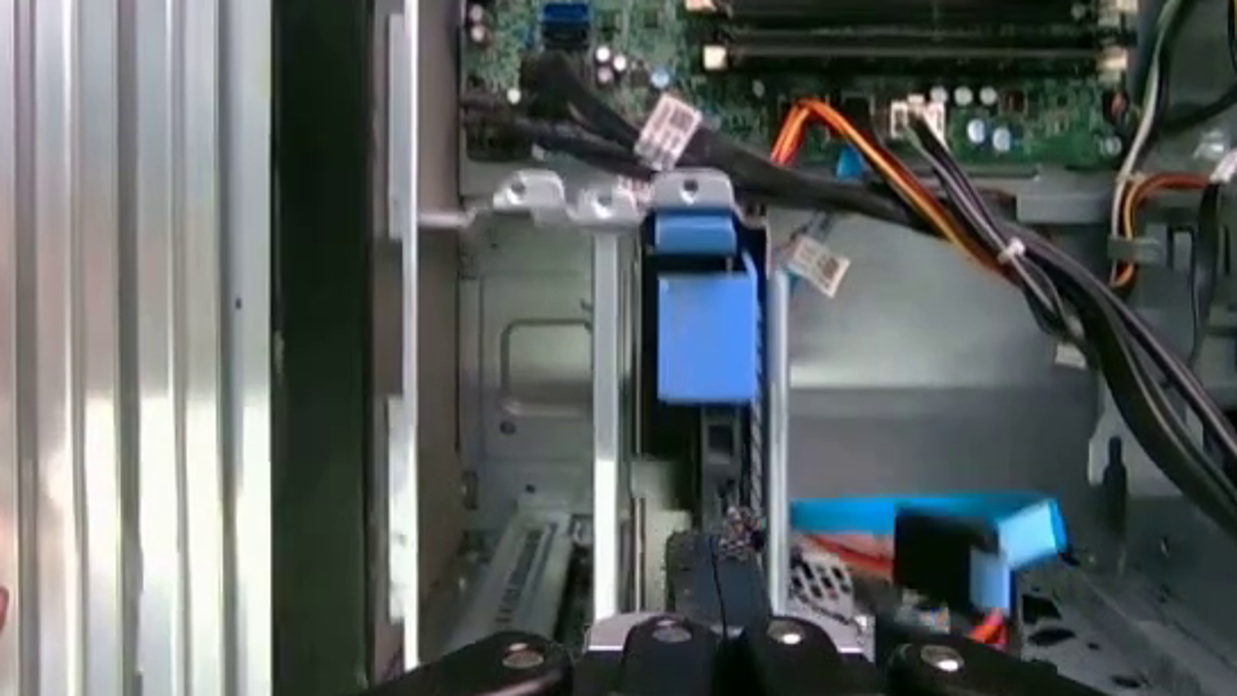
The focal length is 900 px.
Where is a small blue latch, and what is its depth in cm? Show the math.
Position in the image: (710, 315)
Edge pixels: (705, 213), (711, 404)
Size in the image = √((711 − 705)² + (404 − 213)²) = 191 px
Actual size ≈ 4.0 cm
Depth = focal length × actual size / size in the image = 900 × 4.0 / 191 = 18.8 cm
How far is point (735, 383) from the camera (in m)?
0.190
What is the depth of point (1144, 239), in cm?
30.3
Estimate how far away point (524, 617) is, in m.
0.251
